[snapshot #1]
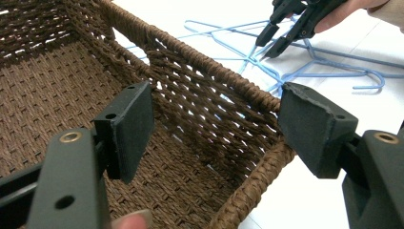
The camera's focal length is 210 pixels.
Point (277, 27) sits 12.9 inches from the camera.
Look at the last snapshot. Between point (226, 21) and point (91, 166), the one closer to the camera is point (91, 166).
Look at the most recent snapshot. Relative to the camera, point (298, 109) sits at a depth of 3.6 inches.
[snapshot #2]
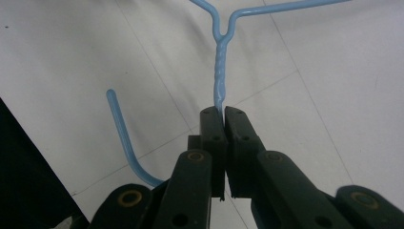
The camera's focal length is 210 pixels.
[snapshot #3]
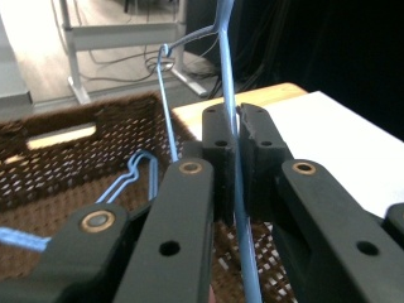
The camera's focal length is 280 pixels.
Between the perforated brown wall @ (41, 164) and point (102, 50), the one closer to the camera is the perforated brown wall @ (41, 164).
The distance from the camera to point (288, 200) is 2.8 inches.
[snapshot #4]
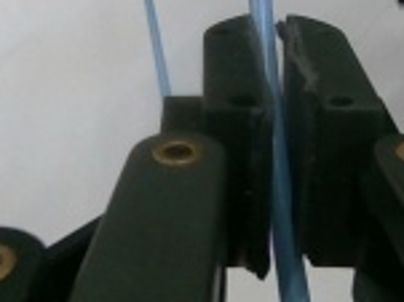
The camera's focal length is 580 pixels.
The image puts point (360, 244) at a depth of 3.4 inches.
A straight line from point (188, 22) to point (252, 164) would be 14.1 inches long.
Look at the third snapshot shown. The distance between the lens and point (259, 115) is 4.1 inches.
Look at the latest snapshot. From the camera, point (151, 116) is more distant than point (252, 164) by 11.1 inches.
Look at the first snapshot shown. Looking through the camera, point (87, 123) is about 9.5 inches away.
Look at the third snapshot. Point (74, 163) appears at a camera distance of 15.5 inches.
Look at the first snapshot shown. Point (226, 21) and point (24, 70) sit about 13.7 inches from each other.
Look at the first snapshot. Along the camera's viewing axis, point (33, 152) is 8.5 inches out.
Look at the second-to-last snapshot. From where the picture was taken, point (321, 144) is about 22.3 inches away.
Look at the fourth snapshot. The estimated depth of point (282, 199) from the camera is 3.8 inches.
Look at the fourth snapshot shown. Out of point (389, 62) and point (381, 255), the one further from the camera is point (389, 62).
